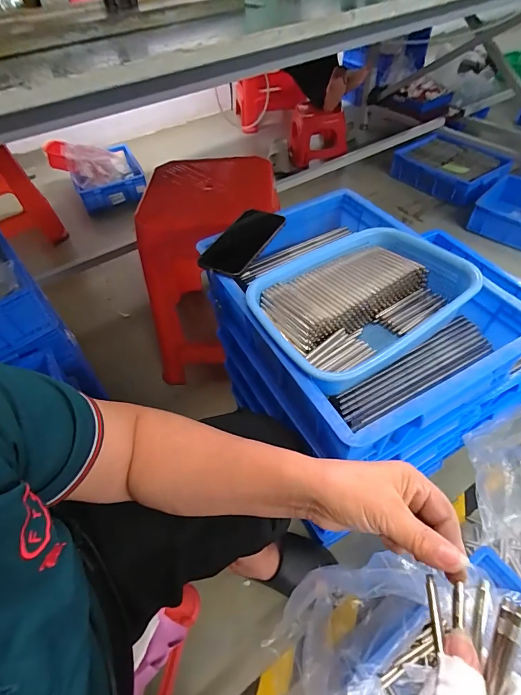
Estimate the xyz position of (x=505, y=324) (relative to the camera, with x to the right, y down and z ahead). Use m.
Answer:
(0.325, -0.031, 0.480)

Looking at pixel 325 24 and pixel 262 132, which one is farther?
pixel 262 132

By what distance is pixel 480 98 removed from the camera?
2.029 metres

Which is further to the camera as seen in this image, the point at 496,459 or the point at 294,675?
the point at 496,459

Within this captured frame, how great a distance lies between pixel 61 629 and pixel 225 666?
556 mm

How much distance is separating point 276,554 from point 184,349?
1.690 feet

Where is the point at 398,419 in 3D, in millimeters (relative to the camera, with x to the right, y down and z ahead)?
(142, 74, 372)

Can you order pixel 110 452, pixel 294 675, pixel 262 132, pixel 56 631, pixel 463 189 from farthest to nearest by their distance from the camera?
pixel 262 132 > pixel 463 189 > pixel 294 675 > pixel 110 452 > pixel 56 631

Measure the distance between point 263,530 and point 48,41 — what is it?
70.5 centimetres

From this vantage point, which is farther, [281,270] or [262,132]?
[262,132]

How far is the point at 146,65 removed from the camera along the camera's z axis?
0.427 metres

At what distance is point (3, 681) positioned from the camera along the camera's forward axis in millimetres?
185

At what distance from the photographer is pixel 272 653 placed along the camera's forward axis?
636mm

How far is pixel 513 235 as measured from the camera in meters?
1.305

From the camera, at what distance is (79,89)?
0.417 m

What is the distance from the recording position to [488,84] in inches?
78.57

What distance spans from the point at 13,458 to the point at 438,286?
0.541m

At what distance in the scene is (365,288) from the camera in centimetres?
52.6

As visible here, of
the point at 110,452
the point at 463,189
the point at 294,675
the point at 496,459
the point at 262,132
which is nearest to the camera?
the point at 110,452

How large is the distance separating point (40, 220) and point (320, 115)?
1294 millimetres

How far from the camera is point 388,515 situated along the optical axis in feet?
0.869

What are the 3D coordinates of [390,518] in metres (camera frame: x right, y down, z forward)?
(0.095, 0.125, 0.264)

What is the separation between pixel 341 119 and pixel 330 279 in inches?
61.53
